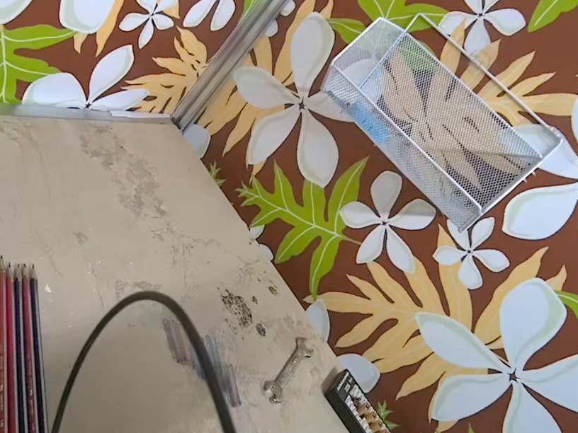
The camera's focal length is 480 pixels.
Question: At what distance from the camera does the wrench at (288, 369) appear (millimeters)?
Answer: ~659 mm

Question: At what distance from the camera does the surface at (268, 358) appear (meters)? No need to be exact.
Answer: ~0.64 m

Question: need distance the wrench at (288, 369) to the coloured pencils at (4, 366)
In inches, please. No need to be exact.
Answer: ~15 in

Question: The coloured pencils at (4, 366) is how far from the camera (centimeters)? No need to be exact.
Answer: ~37 cm

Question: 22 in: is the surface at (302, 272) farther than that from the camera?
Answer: yep

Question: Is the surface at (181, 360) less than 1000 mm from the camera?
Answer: yep

